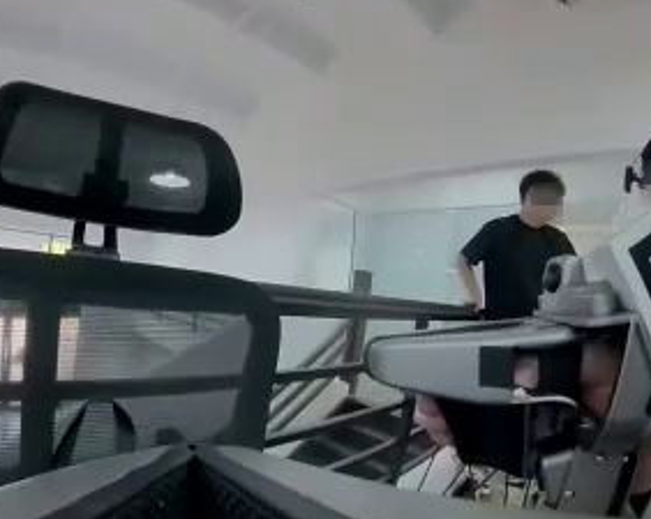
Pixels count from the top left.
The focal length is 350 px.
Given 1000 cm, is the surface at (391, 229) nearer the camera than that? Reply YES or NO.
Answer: YES
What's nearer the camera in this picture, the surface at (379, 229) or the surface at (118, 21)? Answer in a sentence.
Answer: The surface at (118, 21) is nearer.
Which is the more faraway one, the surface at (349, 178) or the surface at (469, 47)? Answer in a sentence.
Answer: The farther one is the surface at (349, 178).
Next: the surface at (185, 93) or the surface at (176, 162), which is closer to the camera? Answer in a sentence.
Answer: The surface at (176, 162) is closer to the camera.
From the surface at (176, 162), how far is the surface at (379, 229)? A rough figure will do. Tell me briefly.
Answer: About 535 cm, straight-line.
